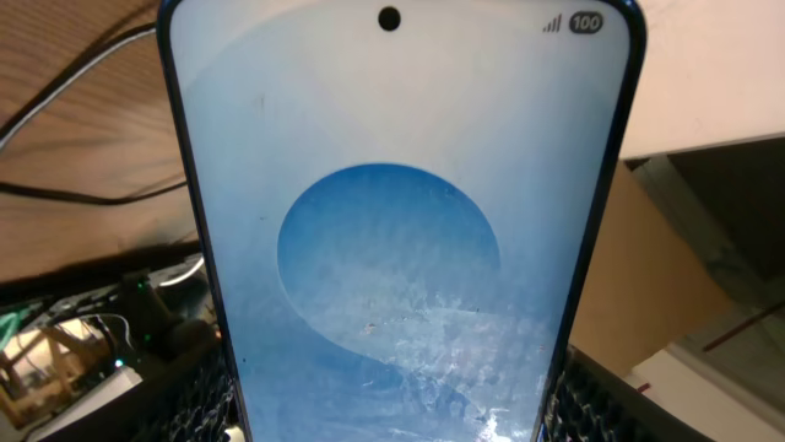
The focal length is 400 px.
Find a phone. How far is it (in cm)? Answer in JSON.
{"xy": [401, 124], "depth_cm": 6.3}
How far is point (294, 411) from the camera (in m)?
0.09
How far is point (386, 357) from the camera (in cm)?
8.2
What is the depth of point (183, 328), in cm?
47.0
